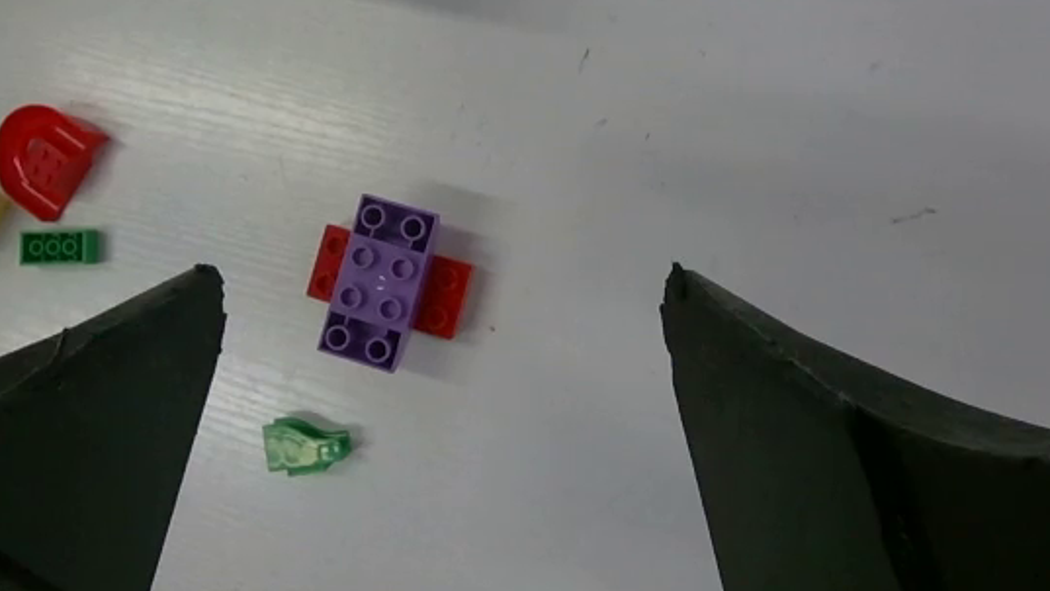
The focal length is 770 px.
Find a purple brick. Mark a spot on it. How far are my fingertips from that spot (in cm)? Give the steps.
Where the fingertips would meet: at (439, 285), depth: about 14.9 cm
Purple brick: at (354, 339), depth: about 29.9 cm
Forward = object depth - fingertip depth = 29.9 - 14.9 = 15.0 cm
Right of the fingertips: about -3.8 cm
Down from the fingertips: about 4.0 cm
Distance = sqrt(forward^2 + right^2 + down^2) = sqrt(15.0^2 + (-3.8)^2 + 4.0^2) = 16.0 cm
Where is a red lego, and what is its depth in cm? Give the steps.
Pixel: (45, 149)
Edge pixels: (13, 198), (64, 117)
Apparent size = sqrt((64 - 13)^2 + (198 - 117)^2) = 96 px
Actual size: about 4.5 cm
Depth = focal length * actual size / apparent size = 770 * 4.5 / 96 = 36.1 cm
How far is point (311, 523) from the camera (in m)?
0.331
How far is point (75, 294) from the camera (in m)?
0.350
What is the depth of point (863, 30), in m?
0.324
